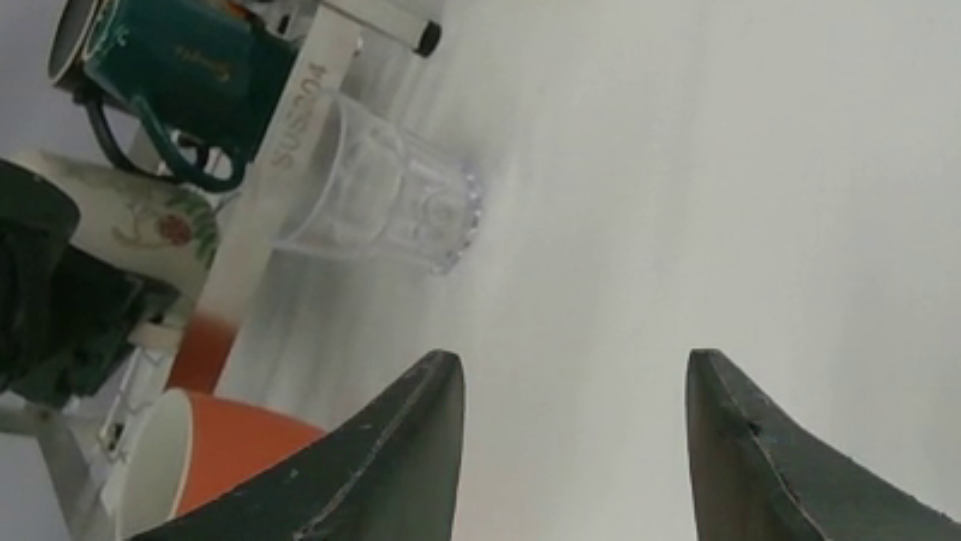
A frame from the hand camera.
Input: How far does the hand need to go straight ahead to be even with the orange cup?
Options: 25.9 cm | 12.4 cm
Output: 12.4 cm
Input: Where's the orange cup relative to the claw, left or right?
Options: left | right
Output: left
